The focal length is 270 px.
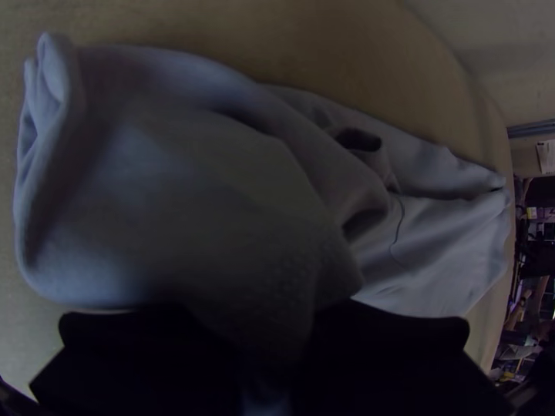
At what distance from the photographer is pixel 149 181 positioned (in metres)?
0.07

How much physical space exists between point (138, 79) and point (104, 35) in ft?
0.12

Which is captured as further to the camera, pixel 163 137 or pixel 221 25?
pixel 221 25

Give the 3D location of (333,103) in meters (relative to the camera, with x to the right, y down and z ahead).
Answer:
(0.031, -0.058, 0.138)

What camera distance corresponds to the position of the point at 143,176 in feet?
0.25

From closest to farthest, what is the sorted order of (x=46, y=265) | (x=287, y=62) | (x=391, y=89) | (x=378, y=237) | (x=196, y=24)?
(x=46, y=265), (x=196, y=24), (x=287, y=62), (x=378, y=237), (x=391, y=89)

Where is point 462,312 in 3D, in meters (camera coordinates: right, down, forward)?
(0.219, 0.121, 0.239)

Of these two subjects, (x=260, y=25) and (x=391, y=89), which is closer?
(x=260, y=25)

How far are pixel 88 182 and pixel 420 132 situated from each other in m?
0.23

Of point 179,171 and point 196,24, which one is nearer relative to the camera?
point 179,171

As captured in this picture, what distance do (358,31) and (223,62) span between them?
0.12m

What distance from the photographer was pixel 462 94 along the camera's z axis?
0.29m

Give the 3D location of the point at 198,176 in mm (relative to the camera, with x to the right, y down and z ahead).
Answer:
(-24, -10, 77)

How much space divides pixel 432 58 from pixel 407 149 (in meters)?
0.18

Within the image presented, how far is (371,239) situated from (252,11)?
14.5 centimetres

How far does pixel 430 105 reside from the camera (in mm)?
219

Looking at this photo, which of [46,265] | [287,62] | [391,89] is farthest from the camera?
[391,89]

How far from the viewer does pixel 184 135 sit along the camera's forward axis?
0.258ft

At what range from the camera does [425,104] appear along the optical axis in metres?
0.21

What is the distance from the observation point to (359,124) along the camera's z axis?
146 millimetres

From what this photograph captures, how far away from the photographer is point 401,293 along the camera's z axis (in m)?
0.17

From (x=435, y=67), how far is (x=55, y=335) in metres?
0.39

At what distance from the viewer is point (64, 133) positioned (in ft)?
0.22
